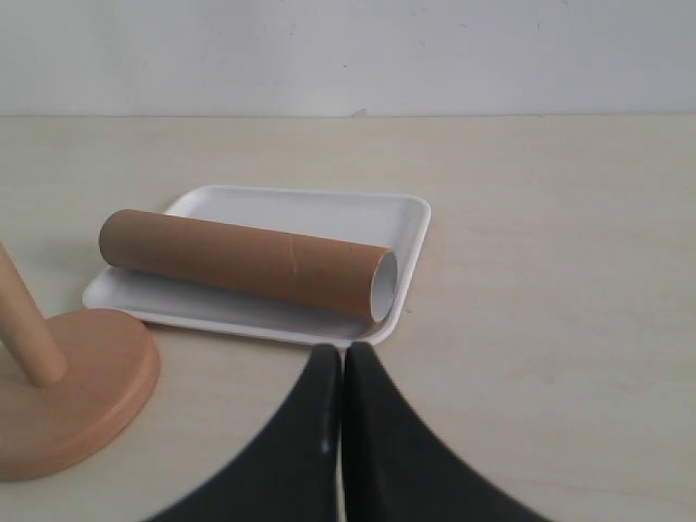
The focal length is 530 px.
Input: What distance is the brown cardboard tube at x=339, y=276 from the camera at?
Output: 357 millimetres.
Input: What distance is the white tray at x=387, y=220 from the camera at?
Output: 495 millimetres.
Input: width of the brown cardboard tube at x=339, y=276?
Output: 47 millimetres.
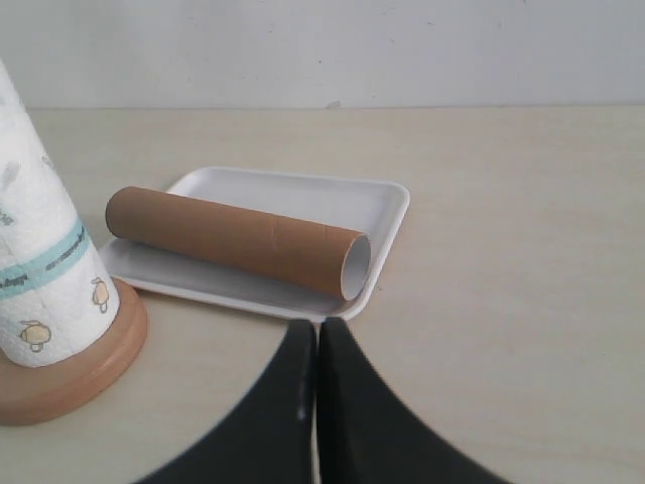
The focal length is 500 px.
Input: What distance is the brown cardboard tube at x=316, y=256 from the camera at?
Output: 357 millimetres.
Input: What distance is the white tray at x=366, y=206 from the camera at?
Output: 493 millimetres.
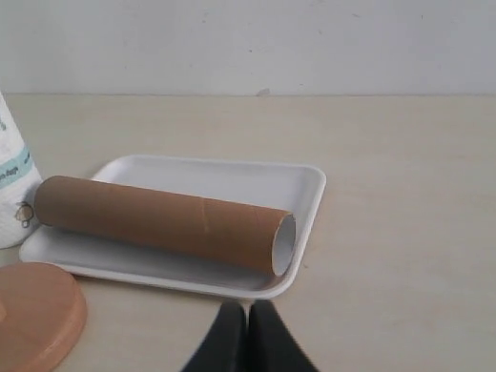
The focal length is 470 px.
Input: What distance is the white tray at x=286, y=186 from the camera at?
Output: 495 millimetres.
Input: What distance is the brown cardboard tube at x=237, y=234 from the camera at?
Output: 359 millimetres.
